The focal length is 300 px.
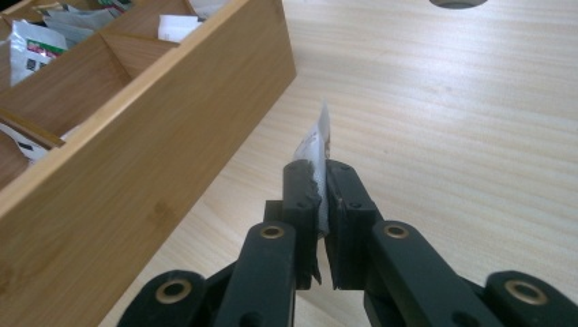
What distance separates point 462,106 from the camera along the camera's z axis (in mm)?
187

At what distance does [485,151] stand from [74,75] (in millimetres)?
241

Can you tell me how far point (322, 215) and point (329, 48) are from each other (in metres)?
0.202

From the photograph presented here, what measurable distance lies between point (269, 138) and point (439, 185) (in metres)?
0.108

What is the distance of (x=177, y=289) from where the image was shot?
2.23 inches

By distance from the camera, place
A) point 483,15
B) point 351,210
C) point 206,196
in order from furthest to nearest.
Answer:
1. point 483,15
2. point 206,196
3. point 351,210

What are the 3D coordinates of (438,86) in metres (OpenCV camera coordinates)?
(0.102, -0.053, 0.202)

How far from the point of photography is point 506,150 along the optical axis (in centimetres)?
16.3

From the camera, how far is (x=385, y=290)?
6.6 cm

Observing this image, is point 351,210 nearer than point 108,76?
Yes

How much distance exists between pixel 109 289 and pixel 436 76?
237 mm

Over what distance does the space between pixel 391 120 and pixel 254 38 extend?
0.330 ft

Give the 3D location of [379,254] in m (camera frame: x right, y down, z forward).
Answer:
(0.020, 0.020, 0.065)

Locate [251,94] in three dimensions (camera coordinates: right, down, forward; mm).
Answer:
(-24, -45, 195)

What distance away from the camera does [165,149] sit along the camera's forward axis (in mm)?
149

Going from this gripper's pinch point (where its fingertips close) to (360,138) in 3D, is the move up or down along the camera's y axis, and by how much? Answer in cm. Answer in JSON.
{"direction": "up", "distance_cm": 2.2}

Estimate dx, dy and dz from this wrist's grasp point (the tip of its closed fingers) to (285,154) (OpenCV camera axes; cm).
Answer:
(-1.1, -1.2, 7.8)

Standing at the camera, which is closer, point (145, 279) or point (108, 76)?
point (145, 279)

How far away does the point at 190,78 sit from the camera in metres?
0.149

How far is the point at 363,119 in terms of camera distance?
196mm

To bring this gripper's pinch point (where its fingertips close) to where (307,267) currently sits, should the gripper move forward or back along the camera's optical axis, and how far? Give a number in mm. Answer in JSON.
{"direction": "back", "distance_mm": 33}

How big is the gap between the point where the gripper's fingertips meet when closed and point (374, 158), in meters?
0.077

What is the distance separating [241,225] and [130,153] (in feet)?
0.224

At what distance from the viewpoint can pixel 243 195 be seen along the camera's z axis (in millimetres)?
177

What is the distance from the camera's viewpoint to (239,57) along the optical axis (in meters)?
0.174

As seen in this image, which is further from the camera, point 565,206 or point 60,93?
point 60,93

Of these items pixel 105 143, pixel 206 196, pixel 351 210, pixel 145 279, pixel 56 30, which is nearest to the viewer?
pixel 351 210
